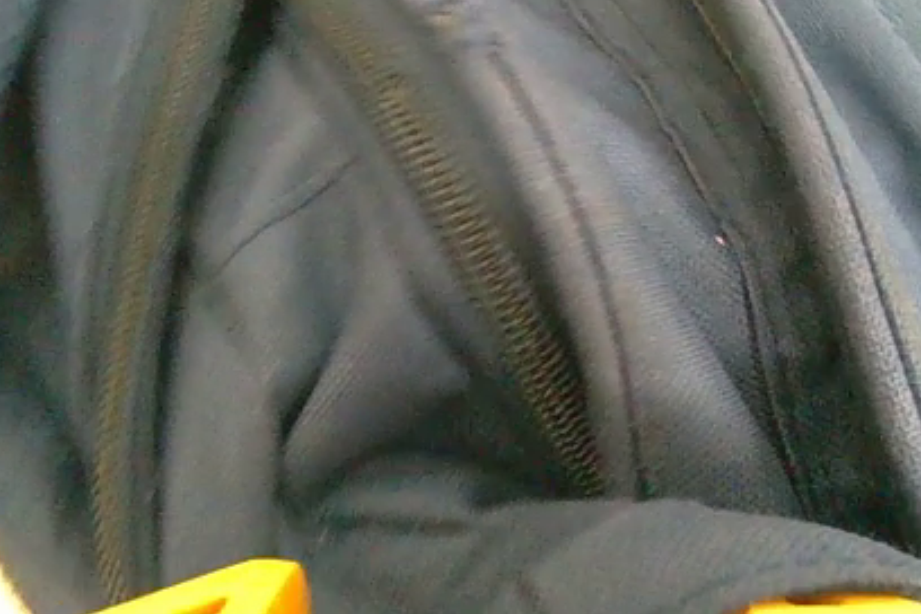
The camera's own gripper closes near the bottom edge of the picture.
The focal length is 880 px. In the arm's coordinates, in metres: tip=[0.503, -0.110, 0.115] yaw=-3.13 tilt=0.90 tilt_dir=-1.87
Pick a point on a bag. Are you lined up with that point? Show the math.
Bag: pixel (678, 190)
Going straight down, the gripper lands at: (494, 595)
Offset right in the image ~ 0.016 m
Offset up in the image ~ 0.044 m
Image right, in the arm's axes = (cos(yaw), sin(yaw)) = (cos(-3.13), sin(-3.13)) = (-1.000, -0.012)
Image up, in the arm's axes = (-sin(yaw), cos(yaw)) = (0.012, -1.000)
Move = offset right * image right + offset up * image up = 0.016 * (-1.000, -0.012) + 0.044 * (0.012, -1.000) = (-0.015, -0.044) m
Target = tip + move = (0.503, -0.110) + (-0.015, -0.044) = (0.488, -0.154) m
Distance to move = sqrt((-0.015)**2 + (-0.044)**2) = 0.046 m
Lined up (within 0.02 m)? 0.046 >= 0.02, so no
